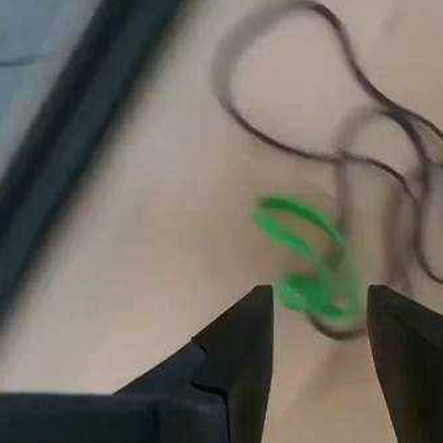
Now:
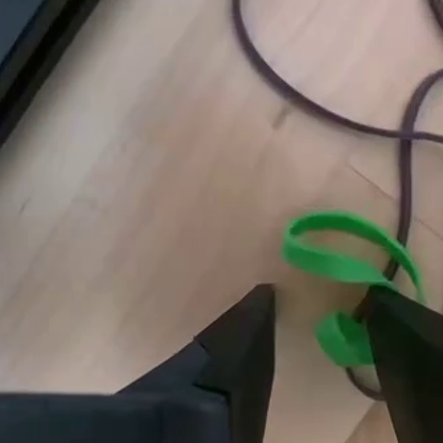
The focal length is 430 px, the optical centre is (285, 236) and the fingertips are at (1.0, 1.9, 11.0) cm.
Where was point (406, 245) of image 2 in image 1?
[347, 229]
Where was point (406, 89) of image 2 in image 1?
[338, 127]
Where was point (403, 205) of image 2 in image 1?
[342, 202]
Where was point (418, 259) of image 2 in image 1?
[358, 239]
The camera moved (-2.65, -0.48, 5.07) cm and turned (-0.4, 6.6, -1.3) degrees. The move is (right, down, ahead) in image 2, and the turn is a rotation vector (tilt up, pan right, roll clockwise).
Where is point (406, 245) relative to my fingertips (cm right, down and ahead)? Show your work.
In image 1: (347, 229)
Lens distortion: small
With the camera's turn undone = (347, 229) rotated by (0.4, -6.6, 1.3) degrees = (297, 227)
Parallax in x = 297 - 406 = -109 px
Pixels from centre = 297 - 285 = 12 px
Depth = (focal length · move right - pixels from centre · move ahead) / parallax = (430 · (-2.65) - 12 · 5.07) / (-109) = (-1139.5 - 60.84) / (-109) = -1200.34 / (-109) = 11.0 cm
Right of the camera = (x - centre x) · depth / focal length = (406 - 285) · 11.0 / 430 = 3.1 cm
Down from the camera = (y - centre y) · depth / focal length = (245 - 236) · 11.0 / 430 = 0.2 cm
Offset = (right, down, depth) - fingertips = (3.1, 0.2, 11.0) - (1.0, 1.9, 11.0) = (2.1, -1.7, 0.0) cm
Between the fingers? maybe
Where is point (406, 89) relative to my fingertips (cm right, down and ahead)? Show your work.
In image 1: (338, 127)
Lens distortion: small
With the camera's turn undone = (338, 127) rotated by (0.4, -6.6, 1.3) degrees = (291, 125)
Parallax in x = 291 - 406 = -115 px
Pixels from centre = 291 - 285 = 6 px
Depth = (focal length · move right - pixels from centre · move ahead) / parallax = (430 · (-2.65) - 6 · 5.07) / (-115) = (-1139.5 - 30.42) / (-115) = -1169.92 / (-115) = 10.2 cm
Right of the camera = (x - centre x) · depth / focal length = (406 - 285) · 10.2 / 430 = 2.9 cm
Down from the camera = (y - centre y) · depth / focal length = (89 - 236) · 10.2 / 430 = -3.5 cm
Offset = (right, down, depth) - fingertips = (2.9, -3.5, 10.2) - (1.0, 1.9, 11.0) = (1.9, -5.4, -0.8) cm
Between the fingers? no
